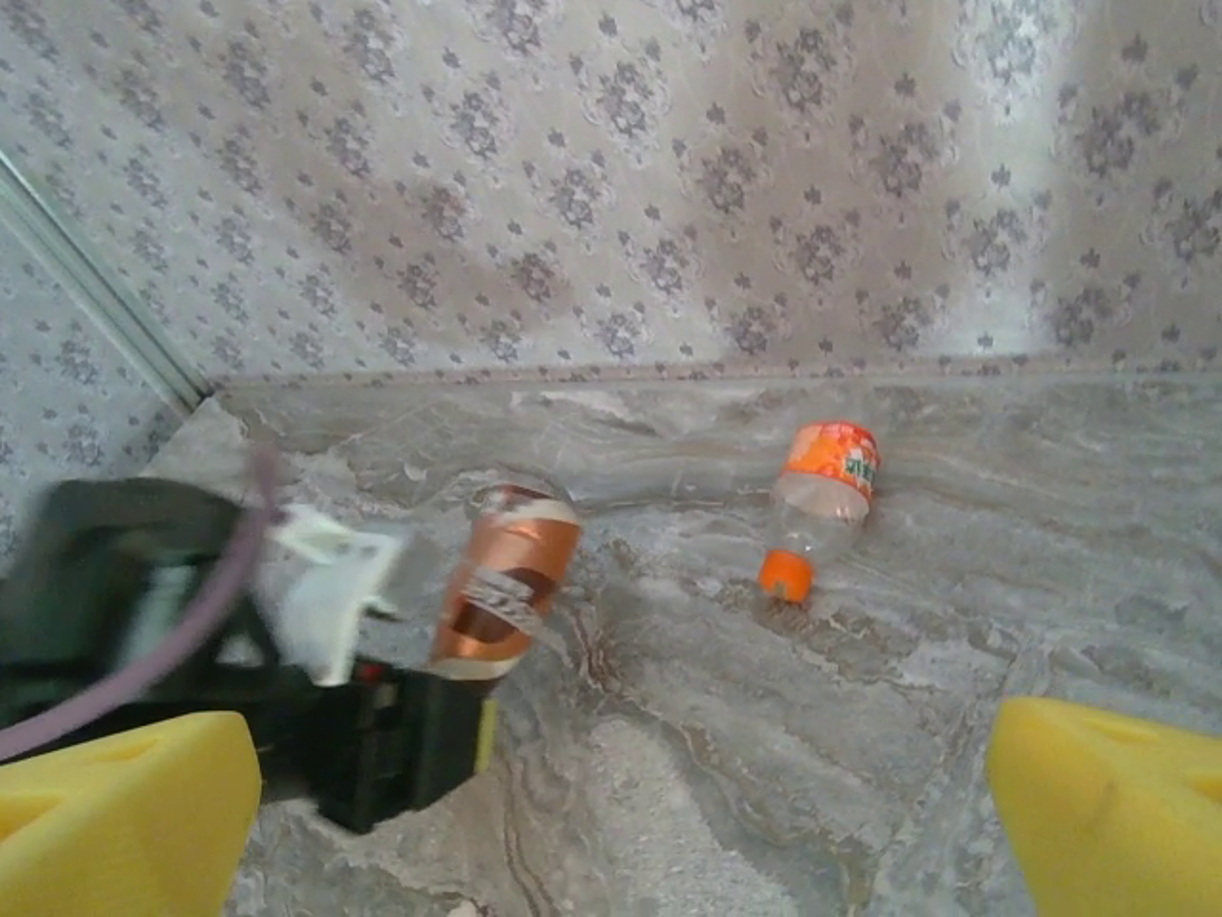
### How wide should I open the fingers to get around the bottle at column 825, row 486? [cm]
5.7 cm

### What does the bottle at column 825, row 486 measure lengthwise? [cm]
11.9 cm

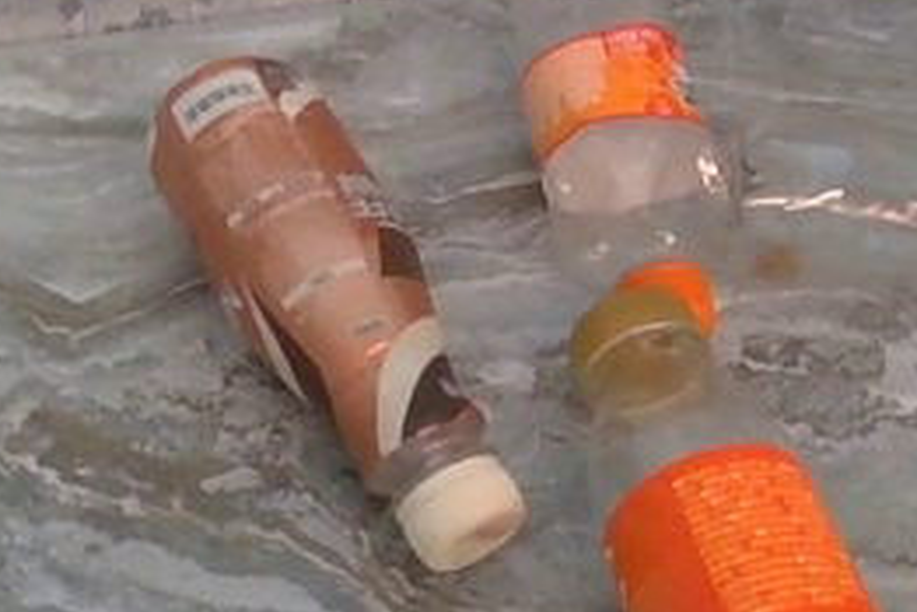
### How wide should I open the fingers to get around the brown bottle at column 309, row 257? [cm]
5.0 cm

### What does the brown bottle at column 309, row 257 measure lengthwise? [cm]
16.7 cm

